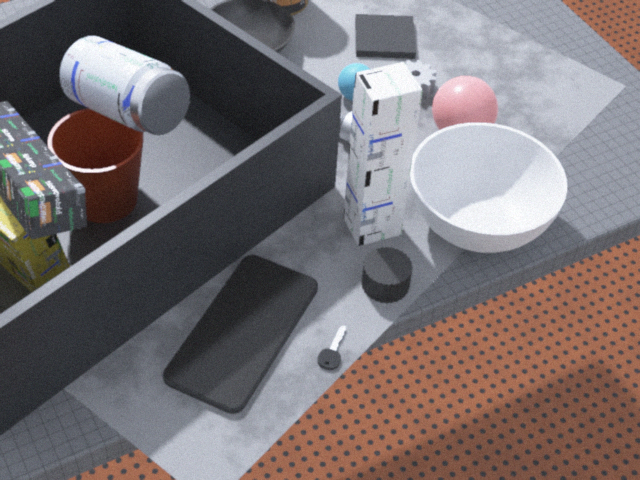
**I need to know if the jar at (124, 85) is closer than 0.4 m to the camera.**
No.

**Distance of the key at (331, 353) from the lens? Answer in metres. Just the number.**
0.927

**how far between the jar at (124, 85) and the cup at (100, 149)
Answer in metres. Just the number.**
0.124

